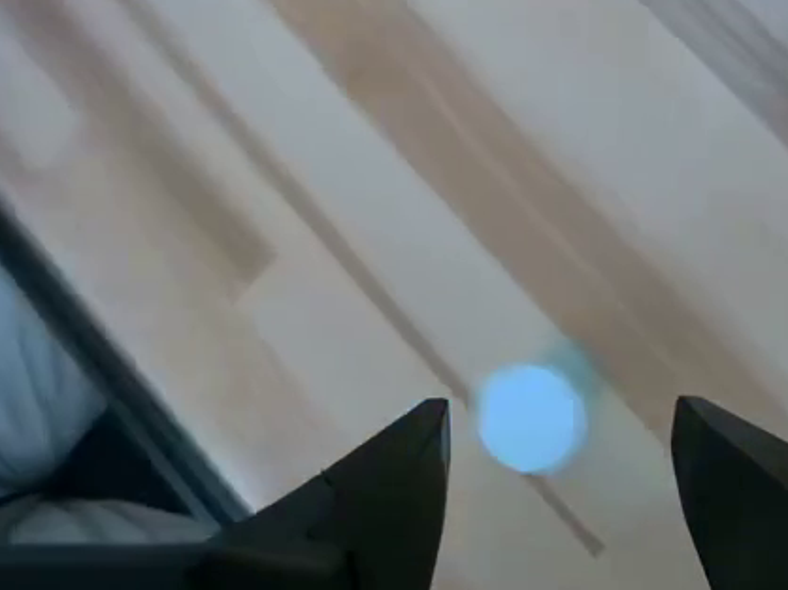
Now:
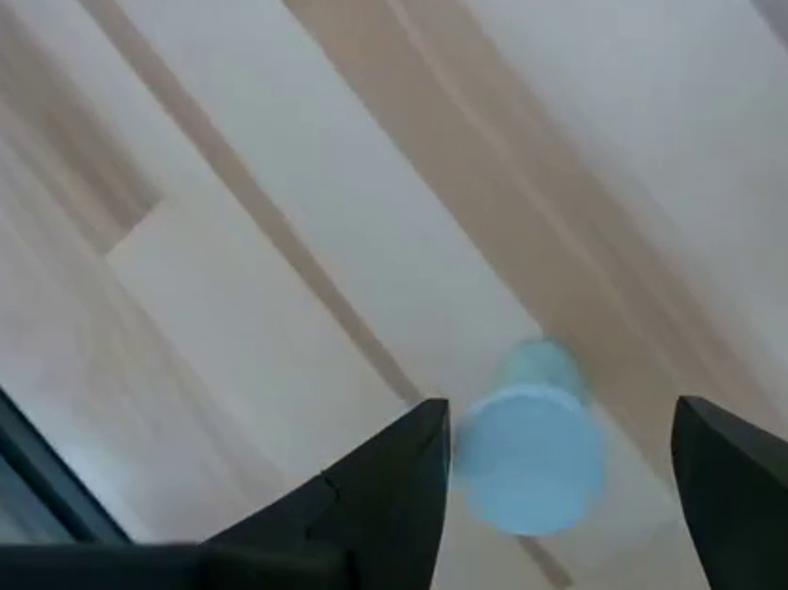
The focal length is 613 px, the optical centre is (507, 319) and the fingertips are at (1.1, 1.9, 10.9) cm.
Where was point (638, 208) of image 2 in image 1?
[633, 233]
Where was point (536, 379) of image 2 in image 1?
[557, 371]
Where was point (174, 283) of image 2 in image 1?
[285, 318]
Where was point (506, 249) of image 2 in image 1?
[530, 271]
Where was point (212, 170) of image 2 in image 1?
[310, 231]
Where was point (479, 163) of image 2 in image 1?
[506, 207]
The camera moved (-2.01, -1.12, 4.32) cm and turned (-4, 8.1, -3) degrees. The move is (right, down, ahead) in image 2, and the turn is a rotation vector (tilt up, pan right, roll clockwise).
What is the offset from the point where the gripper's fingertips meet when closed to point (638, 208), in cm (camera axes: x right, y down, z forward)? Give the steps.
Match in image 1: (633, 233)
Lens distortion: small
Corrected for the turn = (633, 233) rotated by (4, -8.1, 3) degrees = (551, 195)
Parallax in x = 551 - 638 = -87 px
Pixels from centre = 551 - 507 = 44 px
Depth = (focal length · move right - pixels from centre · move ahead) / parallax = (613 · (-2.01) - 44 · 4.32) / (-87) = (-1232.13 - 190.08) / (-87) = -1422.21 / (-87) = 16.3 cm
Right of the camera = (x - centre x) · depth / focal length = (638 - 507) · 16.3 / 613 = 3.5 cm
Down from the camera = (y - centre y) · depth / focal length = (208 - 319) · 16.3 / 613 = -3.0 cm
From the fingertips = (right, down, depth) - fingertips = (3.5, -3.0, 16.3) - (1.1, 1.9, 10.9) = (2.4, -4.9, 5.4) cm
Between the fingers? no
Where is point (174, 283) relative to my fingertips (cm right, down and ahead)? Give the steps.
Match in image 1: (285, 318)
Lens distortion: small
Corrected for the turn = (285, 318) rotated by (4, -8.1, 3) degrees = (182, 259)
Parallax in y = 259 - 283 = -24 px
Pixels from centre = 259 - 319 = -60 px
Depth = (focal length · move down - pixels from centre · move ahead) / parallax = (613 · (-1.12) - (-60) · 4.32) / (-24) = (-686.56 - (-259.2)) / (-24) = -427.36 / (-24) = 17.8 cm
Right of the camera = (x - centre x) · depth / focal length = (174 - 507) · 17.8 / 613 = -9.7 cm
Down from the camera = (y - centre y) · depth / focal length = (283 - 319) · 17.8 / 613 = -1.0 cm
From the fingertips = (right, down, depth) - fingertips = (-9.7, -1.0, 17.8) - (1.1, 1.9, 10.9) = (-10.8, -2.9, 6.9) cm
Between the fingers? no
